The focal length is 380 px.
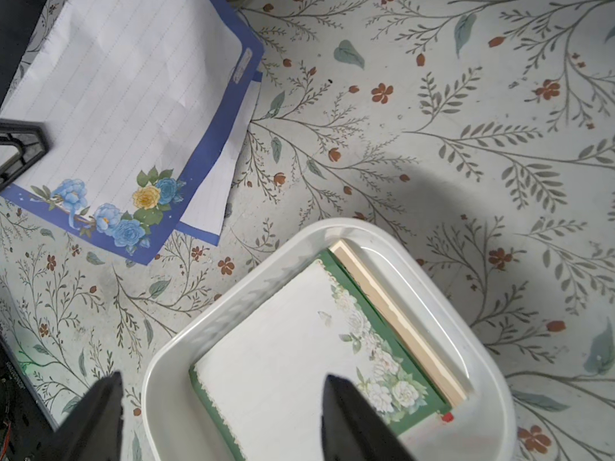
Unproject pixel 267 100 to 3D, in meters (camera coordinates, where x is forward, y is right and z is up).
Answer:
(0.360, -0.040, 0.118)

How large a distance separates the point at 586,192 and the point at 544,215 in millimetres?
27

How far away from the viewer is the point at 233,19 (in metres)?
0.219

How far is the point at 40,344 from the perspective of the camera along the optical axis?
0.442m

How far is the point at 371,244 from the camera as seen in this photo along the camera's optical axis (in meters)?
0.310

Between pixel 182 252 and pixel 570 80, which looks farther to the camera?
pixel 182 252

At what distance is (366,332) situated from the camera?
1.062 ft

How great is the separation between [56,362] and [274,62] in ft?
1.355

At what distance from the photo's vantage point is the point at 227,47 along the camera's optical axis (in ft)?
0.718

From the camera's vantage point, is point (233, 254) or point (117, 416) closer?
point (117, 416)

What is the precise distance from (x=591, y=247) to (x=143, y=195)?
0.287 meters

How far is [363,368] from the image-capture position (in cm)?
32.3

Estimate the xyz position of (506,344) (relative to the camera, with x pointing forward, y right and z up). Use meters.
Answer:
(0.306, 0.129, -0.069)

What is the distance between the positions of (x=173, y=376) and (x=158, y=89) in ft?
0.816

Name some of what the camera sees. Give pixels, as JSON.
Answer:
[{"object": "storage box", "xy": [490, 407]}]

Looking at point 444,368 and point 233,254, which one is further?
point 233,254

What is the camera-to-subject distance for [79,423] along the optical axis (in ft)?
0.239

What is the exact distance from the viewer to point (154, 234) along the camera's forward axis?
233mm
